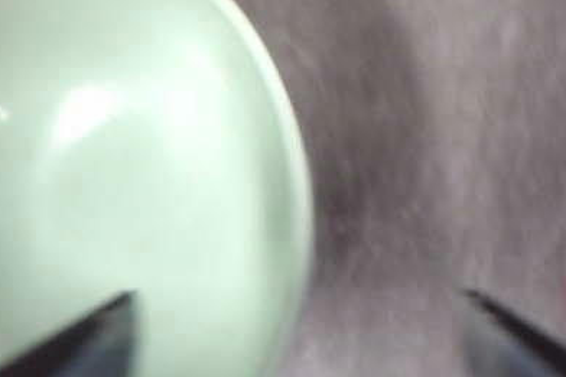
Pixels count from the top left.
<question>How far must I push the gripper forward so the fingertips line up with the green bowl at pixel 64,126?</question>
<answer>around 3 inches</answer>
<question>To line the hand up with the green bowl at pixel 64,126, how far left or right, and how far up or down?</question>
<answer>left 3 inches, up 1 inch</answer>
